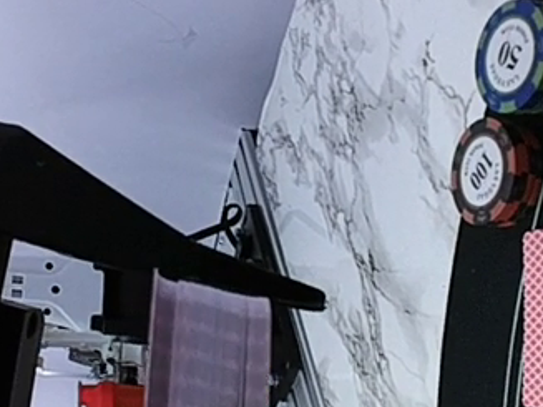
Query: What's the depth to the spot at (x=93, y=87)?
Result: 60.8 centimetres
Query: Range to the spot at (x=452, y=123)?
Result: 25.0 centimetres
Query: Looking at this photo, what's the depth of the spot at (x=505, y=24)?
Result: 18.0 centimetres
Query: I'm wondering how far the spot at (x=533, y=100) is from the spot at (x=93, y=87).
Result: 53.1 centimetres
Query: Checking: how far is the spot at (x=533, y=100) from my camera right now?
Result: 16.8 centimetres
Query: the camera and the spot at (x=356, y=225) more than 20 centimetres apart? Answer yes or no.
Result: Yes
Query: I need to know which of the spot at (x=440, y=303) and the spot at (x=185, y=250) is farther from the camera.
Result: The spot at (x=440, y=303)
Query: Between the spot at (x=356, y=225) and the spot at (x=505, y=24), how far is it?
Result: 17.9 centimetres
